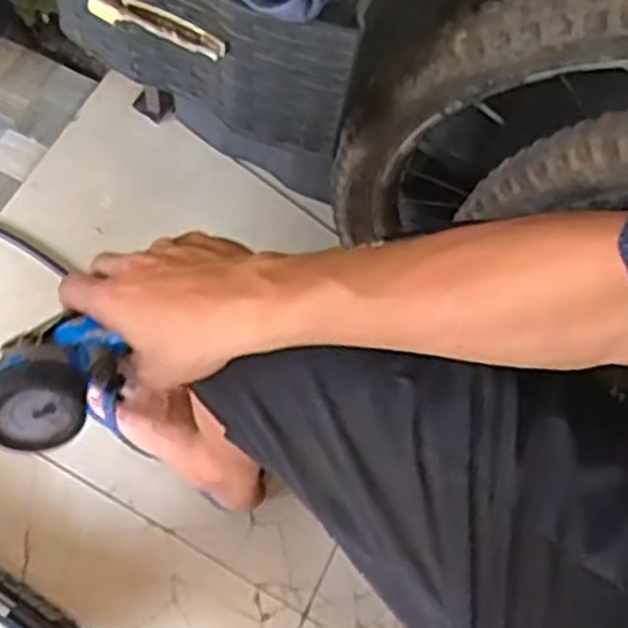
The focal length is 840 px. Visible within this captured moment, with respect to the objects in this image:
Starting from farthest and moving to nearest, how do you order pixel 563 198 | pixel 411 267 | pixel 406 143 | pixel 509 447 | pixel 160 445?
pixel 160 445, pixel 406 143, pixel 563 198, pixel 509 447, pixel 411 267

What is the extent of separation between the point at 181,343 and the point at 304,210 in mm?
705

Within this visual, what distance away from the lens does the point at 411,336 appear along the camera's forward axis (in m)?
0.486

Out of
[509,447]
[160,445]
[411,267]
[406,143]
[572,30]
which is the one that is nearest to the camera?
[411,267]

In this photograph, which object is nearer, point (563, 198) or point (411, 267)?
point (411, 267)

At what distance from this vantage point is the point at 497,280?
45.5 centimetres

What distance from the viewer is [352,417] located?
1.791ft

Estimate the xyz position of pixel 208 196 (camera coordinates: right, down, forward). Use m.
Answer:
(-0.152, -0.170, 1.188)

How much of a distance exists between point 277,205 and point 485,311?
2.467 ft

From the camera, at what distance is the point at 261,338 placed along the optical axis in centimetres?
49.0

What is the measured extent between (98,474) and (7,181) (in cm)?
43.7

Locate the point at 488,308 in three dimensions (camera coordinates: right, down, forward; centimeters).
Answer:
(9.2, -0.5, 46.4)

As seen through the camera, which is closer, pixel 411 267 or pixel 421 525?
pixel 411 267

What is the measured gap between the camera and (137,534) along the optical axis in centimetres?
101.6

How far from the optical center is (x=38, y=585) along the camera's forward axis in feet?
3.221

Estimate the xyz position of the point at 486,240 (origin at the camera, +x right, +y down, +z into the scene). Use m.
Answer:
(0.093, -0.042, 0.466)

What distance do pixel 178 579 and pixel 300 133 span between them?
1.852ft

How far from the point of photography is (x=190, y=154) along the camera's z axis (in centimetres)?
118.5

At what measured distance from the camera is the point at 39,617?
913mm

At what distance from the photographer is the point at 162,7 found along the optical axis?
63.6 centimetres

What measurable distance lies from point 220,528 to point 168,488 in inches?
3.00

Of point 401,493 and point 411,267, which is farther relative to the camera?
point 401,493

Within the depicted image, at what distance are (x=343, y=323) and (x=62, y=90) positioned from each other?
2.953 feet
